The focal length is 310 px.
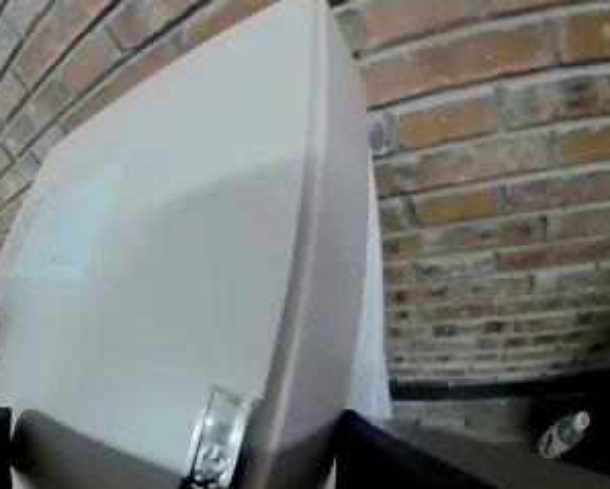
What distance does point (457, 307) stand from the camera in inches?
22.29

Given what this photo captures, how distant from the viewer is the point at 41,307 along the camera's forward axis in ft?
0.342

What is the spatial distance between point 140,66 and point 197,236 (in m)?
0.338

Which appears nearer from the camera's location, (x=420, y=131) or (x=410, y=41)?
(x=410, y=41)

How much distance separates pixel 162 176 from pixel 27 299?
9.5 centimetres

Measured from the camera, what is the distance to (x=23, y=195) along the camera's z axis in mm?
476

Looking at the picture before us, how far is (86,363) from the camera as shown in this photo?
9.0cm

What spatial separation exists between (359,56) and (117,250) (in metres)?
0.311

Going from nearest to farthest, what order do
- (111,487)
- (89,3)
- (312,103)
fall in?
(111,487) → (312,103) → (89,3)

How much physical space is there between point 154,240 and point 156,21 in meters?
0.317

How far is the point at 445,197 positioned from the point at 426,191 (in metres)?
0.026

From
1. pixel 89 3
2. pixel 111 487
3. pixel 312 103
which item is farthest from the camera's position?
pixel 89 3

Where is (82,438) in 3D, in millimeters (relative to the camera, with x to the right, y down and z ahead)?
(-73, 72, 78)

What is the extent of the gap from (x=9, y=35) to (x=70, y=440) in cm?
52.0

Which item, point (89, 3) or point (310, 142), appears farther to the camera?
point (89, 3)

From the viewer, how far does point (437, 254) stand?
0.486 meters

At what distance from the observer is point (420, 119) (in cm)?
35.3

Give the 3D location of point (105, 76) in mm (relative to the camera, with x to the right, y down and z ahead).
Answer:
(-236, -229, 319)

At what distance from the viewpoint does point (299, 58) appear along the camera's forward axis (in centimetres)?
12.6

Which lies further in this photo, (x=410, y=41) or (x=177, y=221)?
(x=410, y=41)

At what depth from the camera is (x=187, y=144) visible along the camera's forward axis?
122mm

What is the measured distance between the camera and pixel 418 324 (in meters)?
0.616

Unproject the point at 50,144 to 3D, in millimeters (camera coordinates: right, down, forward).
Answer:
(-408, -186, 389)
